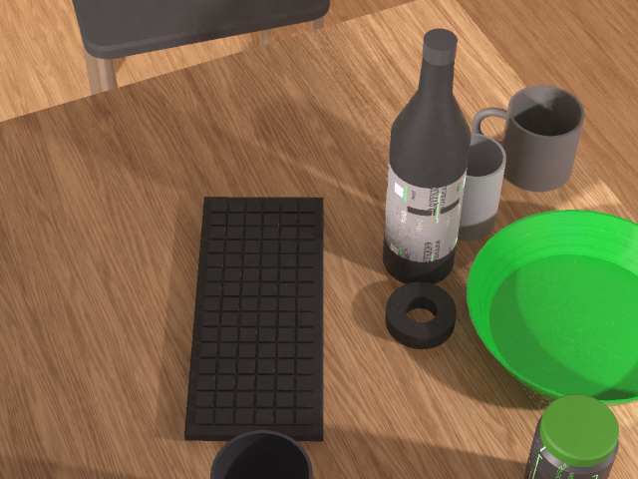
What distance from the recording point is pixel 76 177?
55.44 inches

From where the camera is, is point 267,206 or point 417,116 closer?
point 417,116

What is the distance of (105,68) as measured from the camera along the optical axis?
2173mm

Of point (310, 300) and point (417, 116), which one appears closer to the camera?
point (417, 116)

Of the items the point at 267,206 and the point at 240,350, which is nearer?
the point at 240,350

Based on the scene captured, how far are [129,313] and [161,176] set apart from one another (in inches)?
7.61

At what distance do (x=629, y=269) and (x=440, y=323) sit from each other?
0.221 m

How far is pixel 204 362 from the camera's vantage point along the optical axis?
122.6cm

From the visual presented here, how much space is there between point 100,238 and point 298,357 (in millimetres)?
272

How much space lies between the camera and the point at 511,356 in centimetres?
124.8

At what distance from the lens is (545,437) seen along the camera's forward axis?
104.2 cm

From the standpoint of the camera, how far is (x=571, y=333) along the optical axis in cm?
126.6

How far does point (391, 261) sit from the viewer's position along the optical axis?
4.276 feet

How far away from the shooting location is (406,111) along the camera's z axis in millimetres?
1169

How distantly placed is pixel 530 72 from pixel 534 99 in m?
1.419

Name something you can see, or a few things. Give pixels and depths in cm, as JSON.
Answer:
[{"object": "keyboard", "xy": [258, 320], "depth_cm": 126.3}]

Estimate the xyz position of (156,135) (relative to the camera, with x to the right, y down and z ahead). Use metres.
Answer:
(-0.188, -0.120, 1.451)

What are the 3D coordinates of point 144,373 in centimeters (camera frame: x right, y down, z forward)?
(-17.2, 13.2, 123.8)
